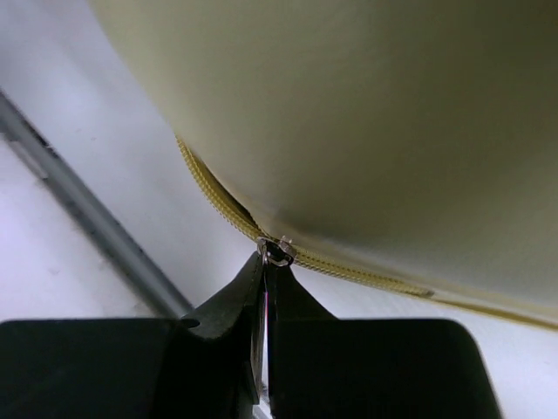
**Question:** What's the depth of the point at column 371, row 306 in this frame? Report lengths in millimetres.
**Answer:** 228 millimetres from the camera.

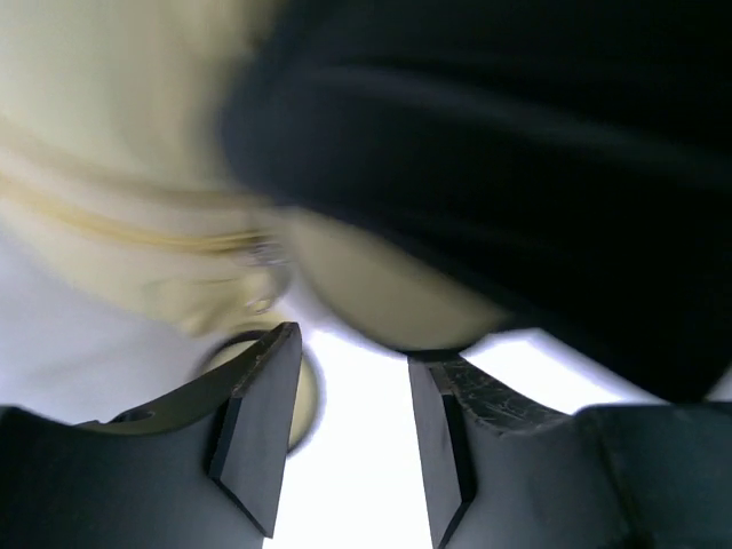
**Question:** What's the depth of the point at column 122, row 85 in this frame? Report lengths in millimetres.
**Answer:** 97 millimetres from the camera.

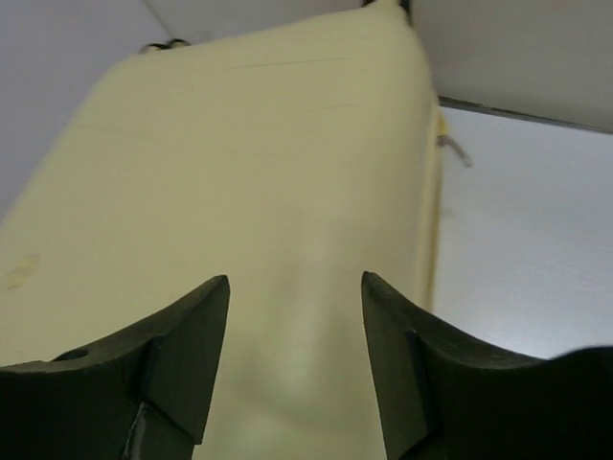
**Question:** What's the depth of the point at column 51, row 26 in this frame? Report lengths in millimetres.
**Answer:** 627 millimetres from the camera.

